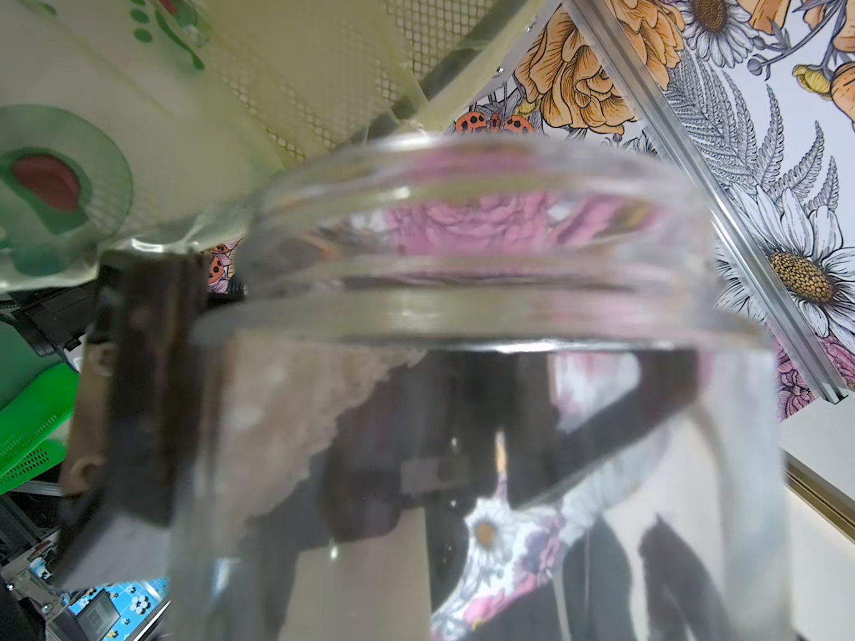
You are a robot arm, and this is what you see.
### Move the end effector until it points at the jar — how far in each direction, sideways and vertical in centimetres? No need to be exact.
2 left, then 3 up

